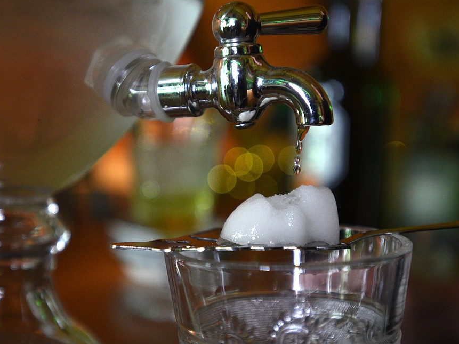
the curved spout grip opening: 1.2 cm
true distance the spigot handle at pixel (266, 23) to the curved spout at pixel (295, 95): 3.1 cm
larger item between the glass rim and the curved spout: The glass rim
